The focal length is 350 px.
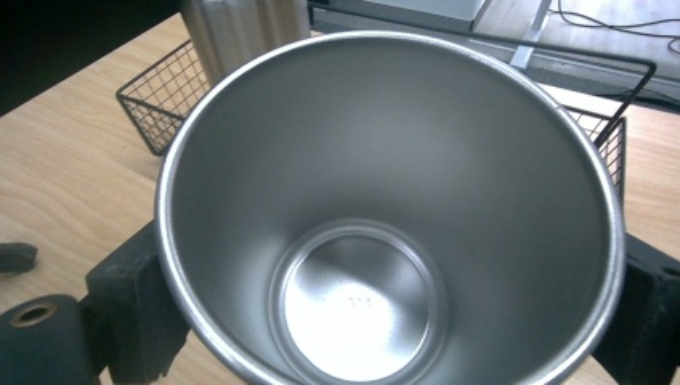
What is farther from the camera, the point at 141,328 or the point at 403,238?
the point at 403,238

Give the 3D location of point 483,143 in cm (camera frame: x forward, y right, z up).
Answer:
(9.0, 3.7, 1.2)

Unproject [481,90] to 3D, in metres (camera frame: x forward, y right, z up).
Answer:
(0.084, 0.035, 0.025)

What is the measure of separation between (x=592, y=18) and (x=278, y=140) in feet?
7.153

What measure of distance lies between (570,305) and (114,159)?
1.329ft

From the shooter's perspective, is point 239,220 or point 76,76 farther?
point 76,76

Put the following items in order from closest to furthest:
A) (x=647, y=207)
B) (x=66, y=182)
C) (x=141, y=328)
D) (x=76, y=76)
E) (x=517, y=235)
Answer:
(x=141, y=328) < (x=517, y=235) < (x=647, y=207) < (x=66, y=182) < (x=76, y=76)

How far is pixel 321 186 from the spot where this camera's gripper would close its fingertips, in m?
0.017

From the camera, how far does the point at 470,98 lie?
8.7 centimetres

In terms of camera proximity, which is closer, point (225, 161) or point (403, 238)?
point (225, 161)

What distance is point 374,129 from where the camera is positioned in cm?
9.8

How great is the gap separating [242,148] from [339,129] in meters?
0.027

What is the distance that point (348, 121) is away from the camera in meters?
0.097

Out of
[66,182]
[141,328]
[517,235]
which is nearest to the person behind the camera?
[141,328]

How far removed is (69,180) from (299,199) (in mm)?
348

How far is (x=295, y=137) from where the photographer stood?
0.095m

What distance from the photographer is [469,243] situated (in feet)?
0.325

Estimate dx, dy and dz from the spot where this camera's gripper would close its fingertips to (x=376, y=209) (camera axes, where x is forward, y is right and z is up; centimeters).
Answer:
(0.6, 0.4, 0.1)

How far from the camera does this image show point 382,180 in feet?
0.357

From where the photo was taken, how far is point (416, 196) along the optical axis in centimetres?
10.8

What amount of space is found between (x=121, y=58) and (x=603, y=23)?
6.694 ft

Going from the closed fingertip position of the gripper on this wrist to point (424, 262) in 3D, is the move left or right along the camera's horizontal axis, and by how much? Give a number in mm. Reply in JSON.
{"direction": "right", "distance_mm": 19}

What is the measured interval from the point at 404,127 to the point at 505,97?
0.026 metres

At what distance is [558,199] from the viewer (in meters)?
0.076

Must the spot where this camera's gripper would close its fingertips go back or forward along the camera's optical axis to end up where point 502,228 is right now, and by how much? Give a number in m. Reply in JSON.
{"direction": "back", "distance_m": 0.023}

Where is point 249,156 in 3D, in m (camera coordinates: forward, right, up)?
(0.088, -0.023, 0.009)

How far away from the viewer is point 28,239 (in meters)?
0.302
